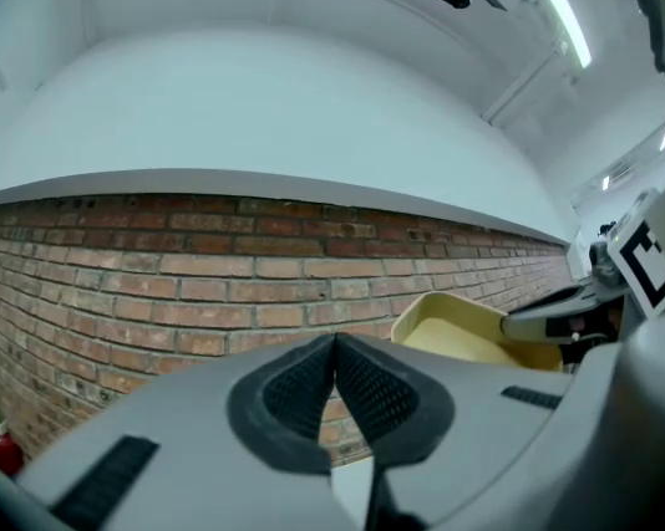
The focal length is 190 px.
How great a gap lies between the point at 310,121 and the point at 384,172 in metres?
0.253

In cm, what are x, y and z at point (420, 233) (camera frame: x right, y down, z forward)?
(31.2, -11.0, 62.3)

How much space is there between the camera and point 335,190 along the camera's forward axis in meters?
0.430

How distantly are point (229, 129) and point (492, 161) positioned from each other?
1409 millimetres

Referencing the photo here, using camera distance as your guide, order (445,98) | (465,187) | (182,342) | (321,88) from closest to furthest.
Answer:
(182,342) → (321,88) → (465,187) → (445,98)

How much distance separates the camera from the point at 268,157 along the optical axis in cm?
35.8

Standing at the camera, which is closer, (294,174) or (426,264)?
(294,174)

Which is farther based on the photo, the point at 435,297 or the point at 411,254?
the point at 411,254

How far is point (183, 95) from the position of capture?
328 mm

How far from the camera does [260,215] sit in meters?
0.465

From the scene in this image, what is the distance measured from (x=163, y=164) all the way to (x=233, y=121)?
0.202 meters

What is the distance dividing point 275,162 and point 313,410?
0.420 metres

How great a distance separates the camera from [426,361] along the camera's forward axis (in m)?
0.075

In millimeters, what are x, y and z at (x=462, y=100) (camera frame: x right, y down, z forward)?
(1339, -1635, 1242)

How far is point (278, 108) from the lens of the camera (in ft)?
1.346

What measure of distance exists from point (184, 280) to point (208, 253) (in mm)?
85

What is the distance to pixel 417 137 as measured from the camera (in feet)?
1.936

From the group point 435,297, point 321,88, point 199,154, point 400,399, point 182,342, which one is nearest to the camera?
point 400,399

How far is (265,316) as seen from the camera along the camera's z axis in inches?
16.07

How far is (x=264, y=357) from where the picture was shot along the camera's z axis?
0.082m

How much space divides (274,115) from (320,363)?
566 mm

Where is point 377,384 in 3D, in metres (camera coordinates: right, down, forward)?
(0.020, 0.054, 0.077)
